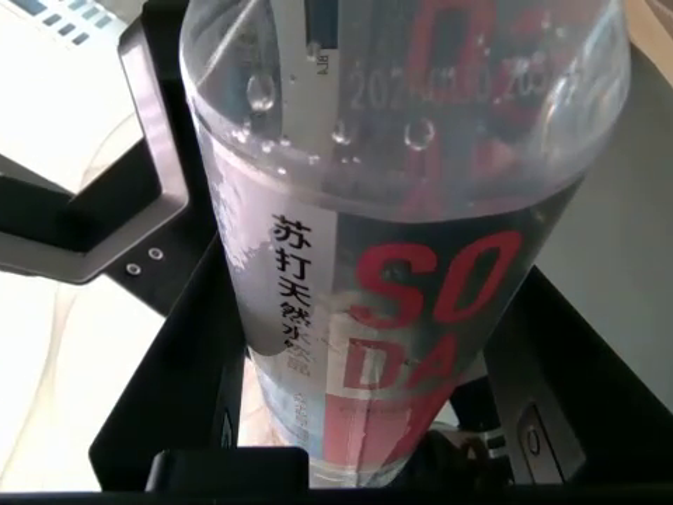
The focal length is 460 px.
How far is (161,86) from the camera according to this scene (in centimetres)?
12.2

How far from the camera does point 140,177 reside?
0.162 m

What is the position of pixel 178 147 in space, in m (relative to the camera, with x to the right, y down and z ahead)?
(-0.048, -0.032, 0.137)

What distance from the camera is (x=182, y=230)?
0.525 ft

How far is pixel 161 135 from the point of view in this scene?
5.29 inches

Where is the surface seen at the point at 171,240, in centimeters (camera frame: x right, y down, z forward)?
(-6.0, -0.4, 16.2)

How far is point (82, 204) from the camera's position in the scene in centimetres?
17.1

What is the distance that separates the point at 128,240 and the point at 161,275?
20 millimetres

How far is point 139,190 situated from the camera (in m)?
0.162

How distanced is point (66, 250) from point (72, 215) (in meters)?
0.015

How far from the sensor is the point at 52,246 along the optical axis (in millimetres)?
167

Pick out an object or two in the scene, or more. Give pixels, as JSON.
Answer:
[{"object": "clear soda bottle", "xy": [408, 211]}]

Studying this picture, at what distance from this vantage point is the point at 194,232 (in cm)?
16.2
